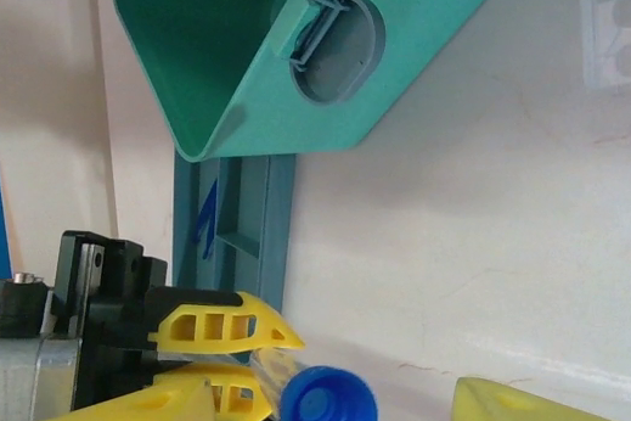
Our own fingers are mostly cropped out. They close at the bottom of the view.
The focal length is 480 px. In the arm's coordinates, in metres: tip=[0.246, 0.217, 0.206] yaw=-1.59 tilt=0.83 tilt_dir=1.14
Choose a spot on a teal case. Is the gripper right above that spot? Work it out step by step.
Teal case: at (223, 16)
Spot straight below the gripper: (619, 255)
Gap right in the image ≈ -0.260 m
Gap up in the image ≈ 0.146 m
Image right, in the arm's axes = (cos(yaw), sin(yaw)) = (cos(-1.59), sin(-1.59)) = (-0.019, -1.000)
Image up, in the arm's axes = (-sin(yaw), cos(yaw)) = (1.000, -0.019)
Move = gap right · image right + gap up · image up = -0.260 · (-0.019, -1.000) + 0.146 · (1.000, -0.019) = (0.151, 0.257) m
New position = tip + move = (0.246, 0.217) + (0.151, 0.257) = (0.397, 0.474) m
Distance to move = √(0.151² + 0.257²) = 0.298 m
Lined up (within 0.02 m)? 0.298 ≥ 0.02, so no
